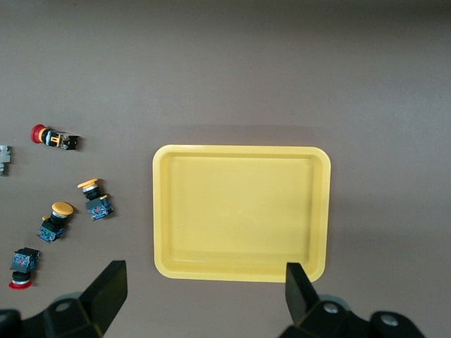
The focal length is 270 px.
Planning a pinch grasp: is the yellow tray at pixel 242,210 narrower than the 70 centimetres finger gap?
yes

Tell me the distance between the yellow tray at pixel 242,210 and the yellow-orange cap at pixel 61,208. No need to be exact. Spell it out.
thirty-six centimetres

